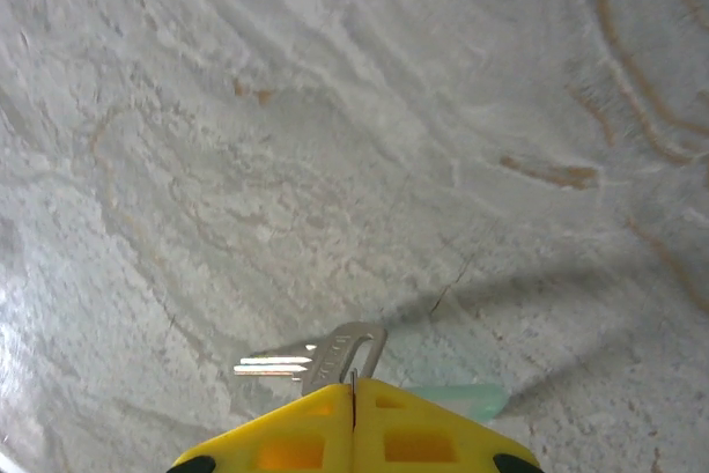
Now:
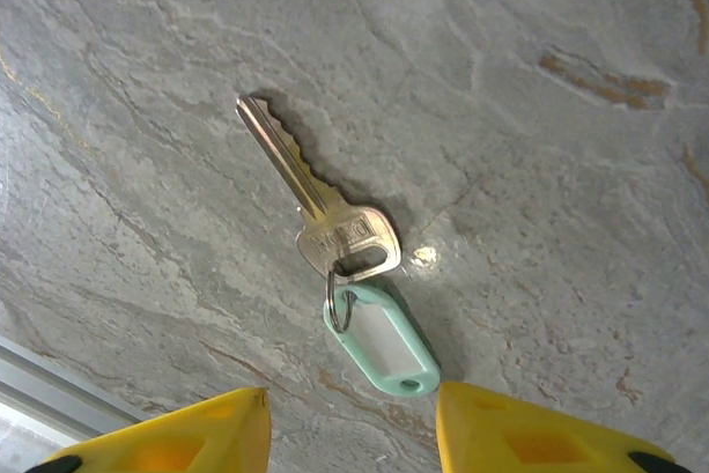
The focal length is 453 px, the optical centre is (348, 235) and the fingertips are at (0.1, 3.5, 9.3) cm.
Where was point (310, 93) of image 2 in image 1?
[335, 200]
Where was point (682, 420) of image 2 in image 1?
out of view
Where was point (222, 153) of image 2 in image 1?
[265, 254]
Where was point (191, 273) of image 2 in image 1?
[228, 374]
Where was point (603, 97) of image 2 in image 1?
[552, 183]
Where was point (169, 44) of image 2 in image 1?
[233, 173]
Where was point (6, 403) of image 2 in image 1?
out of view
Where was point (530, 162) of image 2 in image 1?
[510, 239]
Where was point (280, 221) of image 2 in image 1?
[310, 313]
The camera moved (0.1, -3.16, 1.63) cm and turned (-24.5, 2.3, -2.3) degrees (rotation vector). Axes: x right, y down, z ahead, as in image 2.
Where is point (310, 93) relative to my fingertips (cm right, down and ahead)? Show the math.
Same point in image 1: (335, 200)
Lens distortion: small
Without the rotation = (335, 200) rotated by (24.5, -2.3, 2.3) degrees = (319, -17)
Shift in y = -17 - 93 = -110 px
Pixels from centre = -17 - 235 = -252 px
Depth = (focal length × move down - pixels from centre × move ahead) / shift = (453 × (-3.16) - (-252) × 1.63) / (-110) = (-1431.48 - (-410.76)) / (-110) = -1020.72 / (-110) = 9.3 cm
Right of the camera = (x - centre x) × depth / focal length = (310 - 348) × 9.3 / 453 = -0.8 cm
Down from the camera = (y - centre y) × depth / focal length = (93 - 235) × 9.3 / 453 = -2.9 cm
From the fingertips = (right, down, depth) - fingertips = (-0.8, -2.9, 9.3) - (0.1, 3.5, 9.3) = (-0.9, -6.4, 0.0) cm
Between the fingers? no
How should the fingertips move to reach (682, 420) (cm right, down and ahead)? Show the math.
Same point in image 1: out of view, so can't triangulate
Depth ≈ 12.9 cm
Right of the camera = (x - centre x) × depth / focal length = (682 - 348) × 12.9 / 453 = 9.5 cm
Down from the camera = (y - centre y) × depth / focal length = (420 - 235) × 12.9 / 453 = 5.3 cm
From the fingertips = (right, down, depth) - fingertips = (9.5, 5.3, 12.9) - (0.1, 3.5, 9.3) = (9.4, 1.8, 3.6) cm
Between the fingers? no
